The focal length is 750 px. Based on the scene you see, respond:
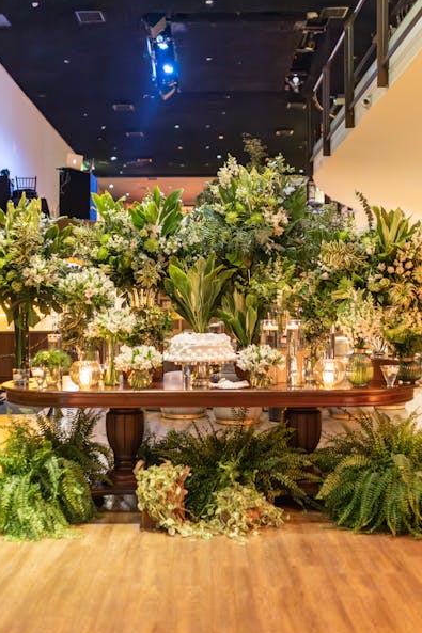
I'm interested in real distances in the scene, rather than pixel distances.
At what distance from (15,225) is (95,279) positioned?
64cm

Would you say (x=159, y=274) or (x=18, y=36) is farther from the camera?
(x=18, y=36)

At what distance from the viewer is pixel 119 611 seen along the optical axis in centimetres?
332

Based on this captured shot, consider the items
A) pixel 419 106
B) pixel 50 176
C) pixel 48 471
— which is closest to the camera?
pixel 48 471

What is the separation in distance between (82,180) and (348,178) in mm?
5536

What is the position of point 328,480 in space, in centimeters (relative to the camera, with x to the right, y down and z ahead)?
(69, 97, 445)

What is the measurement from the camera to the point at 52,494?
4.42 meters

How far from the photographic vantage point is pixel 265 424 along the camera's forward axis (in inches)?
344

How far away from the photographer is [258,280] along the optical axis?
4880 millimetres

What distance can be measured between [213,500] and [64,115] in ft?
41.6

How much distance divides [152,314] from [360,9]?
4758 millimetres

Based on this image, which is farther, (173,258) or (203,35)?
(203,35)

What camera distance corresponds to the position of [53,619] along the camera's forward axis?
3.23 meters

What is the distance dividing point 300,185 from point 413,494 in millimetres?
2121

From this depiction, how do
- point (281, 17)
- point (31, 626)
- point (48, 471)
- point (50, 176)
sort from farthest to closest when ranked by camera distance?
point (50, 176), point (281, 17), point (48, 471), point (31, 626)

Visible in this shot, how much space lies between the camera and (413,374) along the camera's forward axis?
15.8 feet

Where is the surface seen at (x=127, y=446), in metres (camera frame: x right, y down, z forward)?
(-0.54, 0.85, 4.93)

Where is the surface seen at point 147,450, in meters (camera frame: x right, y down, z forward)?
(-0.42, 0.90, 5.02)

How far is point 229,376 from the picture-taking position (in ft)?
16.9

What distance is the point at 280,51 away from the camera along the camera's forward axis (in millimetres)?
11179

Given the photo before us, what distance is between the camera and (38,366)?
4.66 meters

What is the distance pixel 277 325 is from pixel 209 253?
0.67 m
